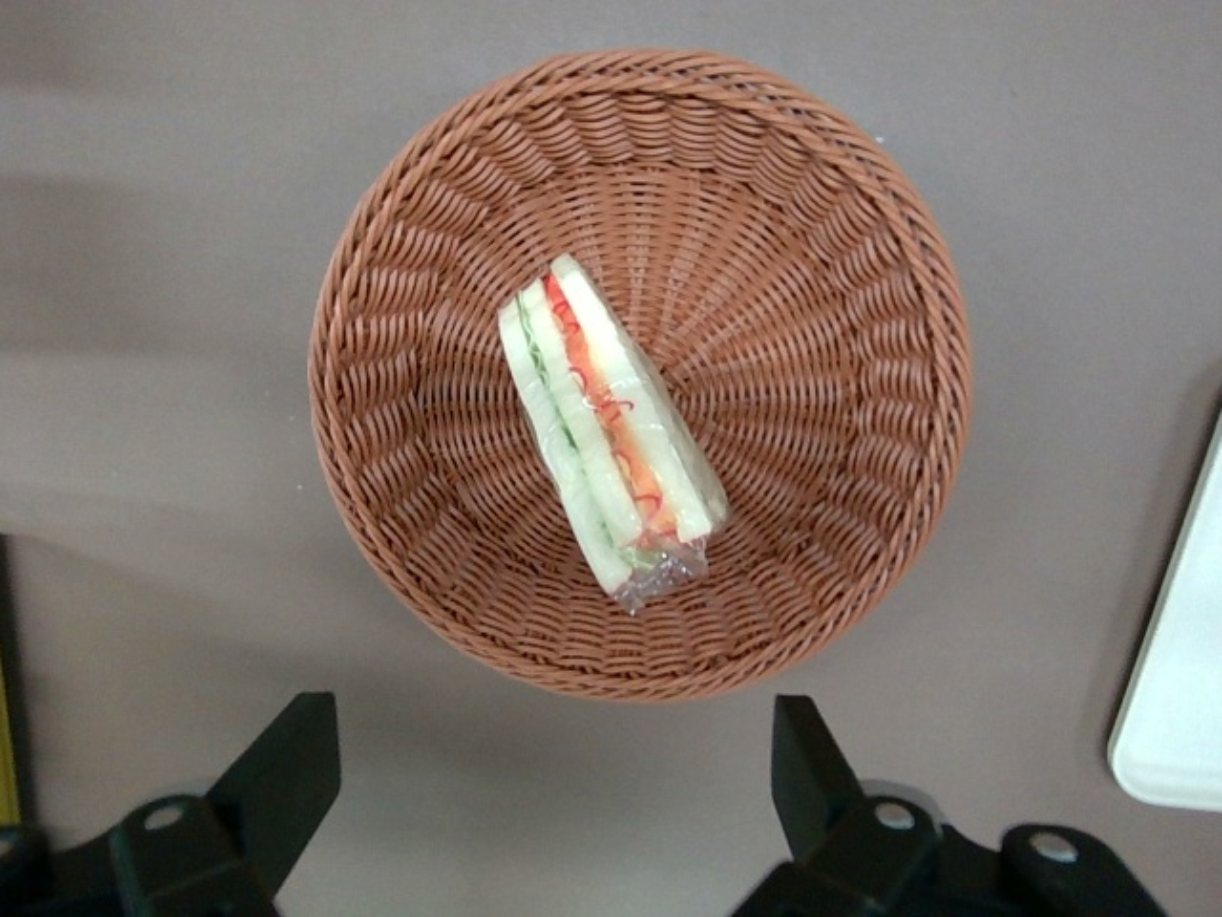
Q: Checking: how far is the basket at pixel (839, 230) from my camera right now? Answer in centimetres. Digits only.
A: 32.3
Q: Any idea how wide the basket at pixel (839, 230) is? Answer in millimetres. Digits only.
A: 287
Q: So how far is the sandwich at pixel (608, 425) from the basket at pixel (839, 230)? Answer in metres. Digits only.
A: 0.139
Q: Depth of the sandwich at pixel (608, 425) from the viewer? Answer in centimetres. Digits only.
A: 28.3
